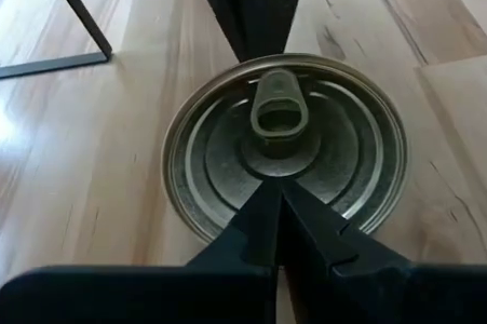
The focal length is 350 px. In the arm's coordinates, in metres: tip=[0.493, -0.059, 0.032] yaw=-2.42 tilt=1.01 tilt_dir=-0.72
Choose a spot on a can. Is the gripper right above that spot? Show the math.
Can: pixel (347, 164)
Going straight down, the gripper lands at: (296, 246)
Gap right in the picture: about 0.022 m
Gap up in the picture: about 0.013 m
Picture right, in the arm's axes = (cos(yaw), sin(yaw)) = (cos(-2.42), sin(-2.42)) = (-0.751, -0.661)
Picture up, in the arm's axes = (-sin(yaw), cos(yaw)) = (0.661, -0.751)
Move = gap right * picture right + gap up * picture up = 0.022 * (-0.751, -0.661) + 0.013 * (0.661, -0.751) = (-0.008, -0.024) m
Goal = tip + move = (0.493, -0.059) + (-0.008, -0.024) = (0.485, -0.083) m
Distance to move = sqrt((-0.008)^2 + (-0.024)^2) = 0.025 m
Lined up (within 0.02 m)? 0.025 >= 0.02, so no
